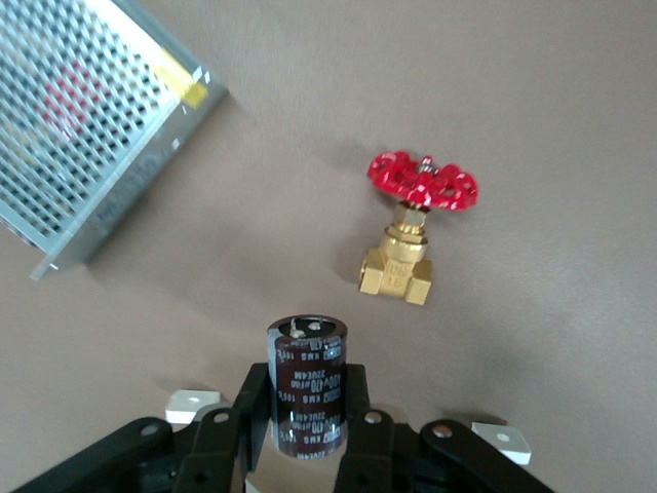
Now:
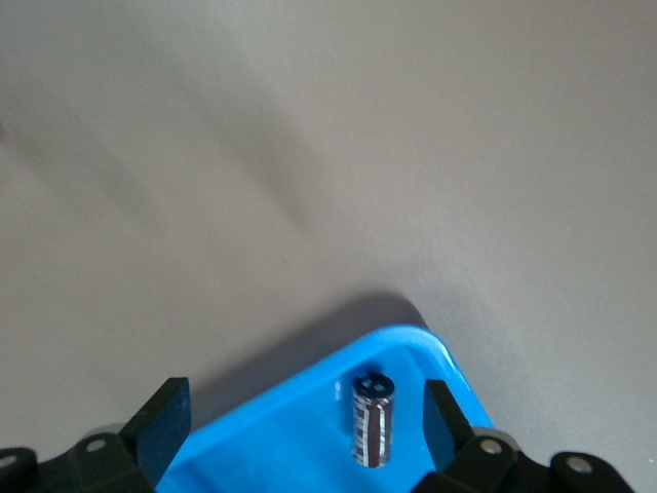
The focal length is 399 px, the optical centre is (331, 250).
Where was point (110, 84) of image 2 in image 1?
[622, 370]
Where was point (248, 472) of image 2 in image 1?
out of view
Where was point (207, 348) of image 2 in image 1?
out of view
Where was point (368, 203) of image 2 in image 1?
out of view
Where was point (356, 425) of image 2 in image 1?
out of view
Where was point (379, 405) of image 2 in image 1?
out of view
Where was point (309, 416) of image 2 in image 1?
out of view
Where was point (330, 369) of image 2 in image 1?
out of view
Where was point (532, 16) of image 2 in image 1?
out of view
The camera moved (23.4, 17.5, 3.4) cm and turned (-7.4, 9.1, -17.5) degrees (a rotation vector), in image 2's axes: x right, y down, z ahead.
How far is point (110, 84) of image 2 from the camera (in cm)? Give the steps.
Match in image 1: (622, 370)
Lens distortion: small
With the camera's turn undone = (622, 370) rotated by (7.4, -9.1, 17.5) degrees = (492, 371)
Disparity in x = 492 - 110 = 382 px
Pixels from centre = 492 - 331 = 161 px
Depth = (focal length * move right - pixels from centre * move ahead) / disparity = (399 * 23.4 - 161 * 3.4) / 382 = (9336.6 - 547.4) / 382 = 8789.2 / 382 = 23.0 cm
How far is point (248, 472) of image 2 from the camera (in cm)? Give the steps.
Match in image 1: out of view, so can't triangulate
Estimated depth ≈ 31.4 cm
